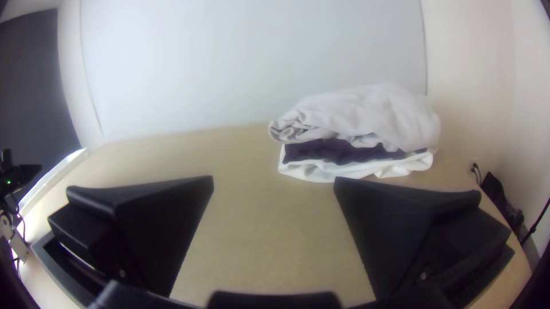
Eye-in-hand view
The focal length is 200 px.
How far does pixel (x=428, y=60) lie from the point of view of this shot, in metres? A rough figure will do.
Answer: around 0.60 meters
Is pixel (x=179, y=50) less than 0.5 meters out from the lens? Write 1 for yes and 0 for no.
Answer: 0
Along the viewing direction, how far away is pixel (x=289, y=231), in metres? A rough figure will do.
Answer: around 0.22 meters
